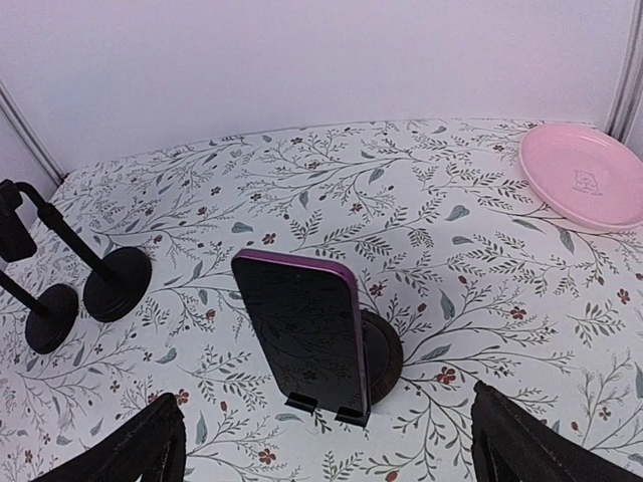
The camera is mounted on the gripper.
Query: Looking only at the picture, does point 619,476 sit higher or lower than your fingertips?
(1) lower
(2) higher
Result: 1
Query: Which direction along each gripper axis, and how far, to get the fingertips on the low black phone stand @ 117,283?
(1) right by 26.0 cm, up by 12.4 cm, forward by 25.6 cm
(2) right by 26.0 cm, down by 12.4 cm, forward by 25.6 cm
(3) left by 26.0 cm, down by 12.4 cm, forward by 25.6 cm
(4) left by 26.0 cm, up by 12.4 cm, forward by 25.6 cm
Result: 3
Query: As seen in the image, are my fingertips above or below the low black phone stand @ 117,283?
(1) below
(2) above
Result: 1
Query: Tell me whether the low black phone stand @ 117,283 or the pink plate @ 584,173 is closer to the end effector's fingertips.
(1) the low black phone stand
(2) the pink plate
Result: 1
